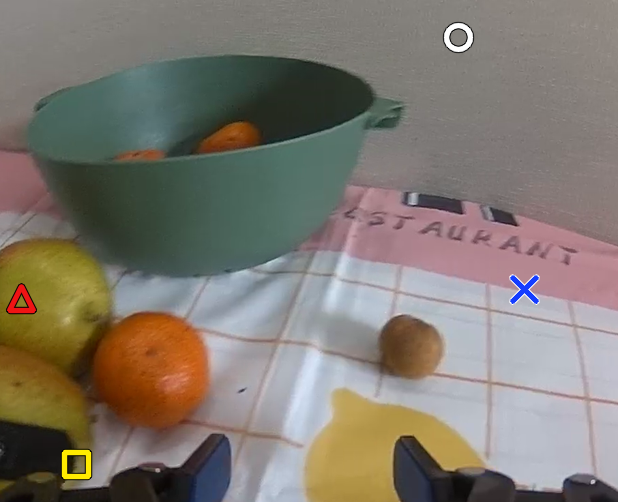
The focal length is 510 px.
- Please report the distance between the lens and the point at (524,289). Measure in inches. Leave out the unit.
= 10.5
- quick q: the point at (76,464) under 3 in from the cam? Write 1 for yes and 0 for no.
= 0
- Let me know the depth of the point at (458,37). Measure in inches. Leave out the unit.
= 13.3
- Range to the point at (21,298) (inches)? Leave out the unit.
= 7.1
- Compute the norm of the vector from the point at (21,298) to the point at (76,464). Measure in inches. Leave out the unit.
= 2.8
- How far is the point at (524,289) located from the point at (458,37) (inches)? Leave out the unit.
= 7.5
